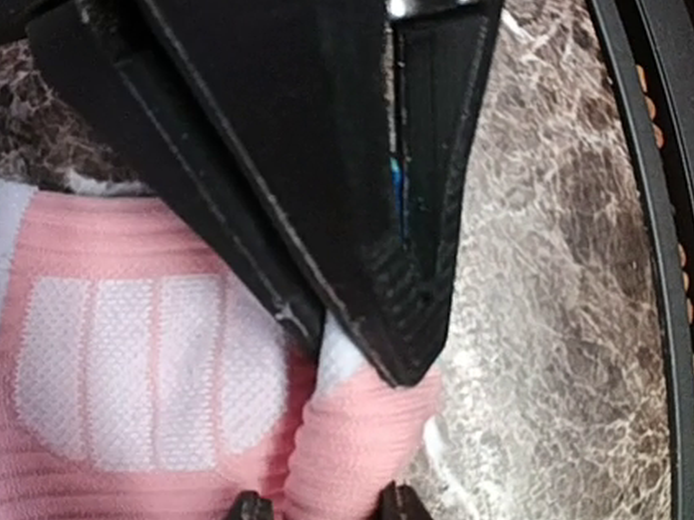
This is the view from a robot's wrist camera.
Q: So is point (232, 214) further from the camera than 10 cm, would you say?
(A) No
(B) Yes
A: (A) No
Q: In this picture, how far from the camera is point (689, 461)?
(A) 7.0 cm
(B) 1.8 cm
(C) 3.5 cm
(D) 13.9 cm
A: (D) 13.9 cm
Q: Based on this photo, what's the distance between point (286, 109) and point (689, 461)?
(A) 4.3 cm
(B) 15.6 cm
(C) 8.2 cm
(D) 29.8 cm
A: (B) 15.6 cm
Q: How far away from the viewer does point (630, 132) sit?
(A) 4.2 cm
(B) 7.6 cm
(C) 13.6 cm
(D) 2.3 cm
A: (C) 13.6 cm
